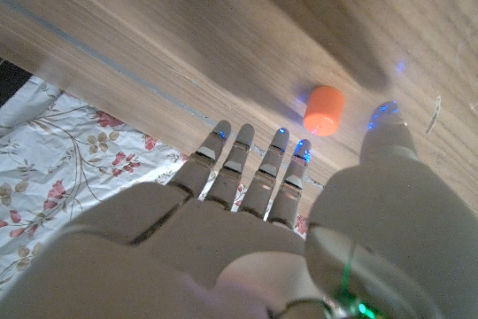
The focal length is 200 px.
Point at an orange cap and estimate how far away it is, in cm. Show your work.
Position in the image: (322, 110)
Endpoints: (307, 106), (342, 115)
Apparent size = √((342 - 307)² + (115 - 106)²) = 36 px
True size ≈ 2.6 cm
Depth = focal length × true size / apparent size = 200 × 2.6 / 36 = 14.4 cm
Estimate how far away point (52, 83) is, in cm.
39.1
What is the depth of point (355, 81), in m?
0.14
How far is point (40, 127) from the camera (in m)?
0.41
